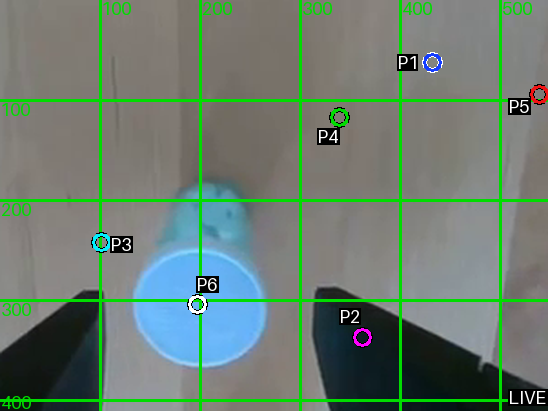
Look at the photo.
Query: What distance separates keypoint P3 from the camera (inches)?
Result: approx. 6.8in
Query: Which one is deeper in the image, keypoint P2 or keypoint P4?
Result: keypoint P4
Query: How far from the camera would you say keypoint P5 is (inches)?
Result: approx. 6.7in
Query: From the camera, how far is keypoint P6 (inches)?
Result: approx. 4.5in
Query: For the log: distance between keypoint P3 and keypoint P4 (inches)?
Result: approx. 3.1in
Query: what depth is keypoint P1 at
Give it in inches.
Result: approx. 6.5in
